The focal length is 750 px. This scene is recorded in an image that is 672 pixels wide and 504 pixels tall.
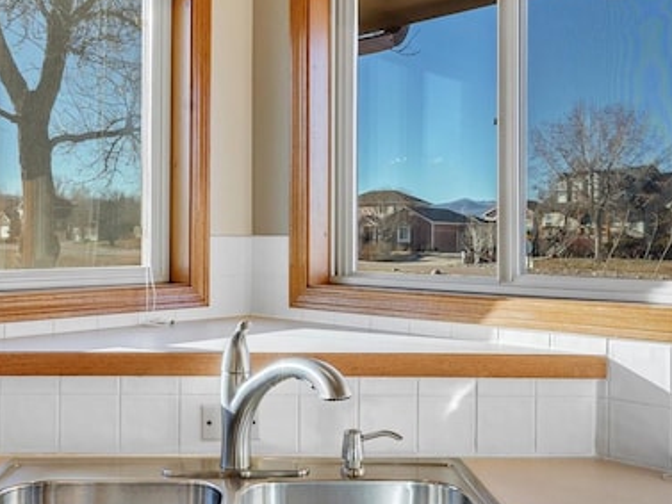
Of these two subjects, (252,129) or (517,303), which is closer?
(517,303)

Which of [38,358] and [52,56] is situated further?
[52,56]

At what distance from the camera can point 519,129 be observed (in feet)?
6.48

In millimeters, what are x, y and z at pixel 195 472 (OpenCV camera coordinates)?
(-279, 436, 1481)

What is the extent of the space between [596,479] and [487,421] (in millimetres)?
241

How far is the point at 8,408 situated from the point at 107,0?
1.23 metres

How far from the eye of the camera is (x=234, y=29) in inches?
95.6

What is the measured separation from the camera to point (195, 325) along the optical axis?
2.18 m

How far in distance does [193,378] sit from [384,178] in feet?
3.18

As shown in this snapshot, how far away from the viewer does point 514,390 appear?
165 cm

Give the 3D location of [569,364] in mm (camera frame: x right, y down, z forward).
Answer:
(494, 238, 1655)

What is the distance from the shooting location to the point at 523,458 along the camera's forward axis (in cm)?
164

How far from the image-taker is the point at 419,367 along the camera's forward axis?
163 centimetres

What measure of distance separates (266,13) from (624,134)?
1.21 m

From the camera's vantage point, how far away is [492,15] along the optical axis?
2.05 metres

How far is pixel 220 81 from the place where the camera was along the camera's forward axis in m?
2.39

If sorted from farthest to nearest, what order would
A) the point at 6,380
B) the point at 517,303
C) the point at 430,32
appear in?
the point at 430,32 → the point at 517,303 → the point at 6,380

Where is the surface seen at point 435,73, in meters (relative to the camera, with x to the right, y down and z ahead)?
(0.28, -0.51, 2.18)

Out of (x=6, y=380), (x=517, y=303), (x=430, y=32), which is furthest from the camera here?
(x=430, y=32)

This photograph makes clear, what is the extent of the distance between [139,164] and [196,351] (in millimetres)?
869

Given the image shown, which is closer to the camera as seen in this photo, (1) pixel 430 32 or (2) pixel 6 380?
(2) pixel 6 380

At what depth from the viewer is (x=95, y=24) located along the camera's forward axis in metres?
2.14

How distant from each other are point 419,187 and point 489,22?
0.49m
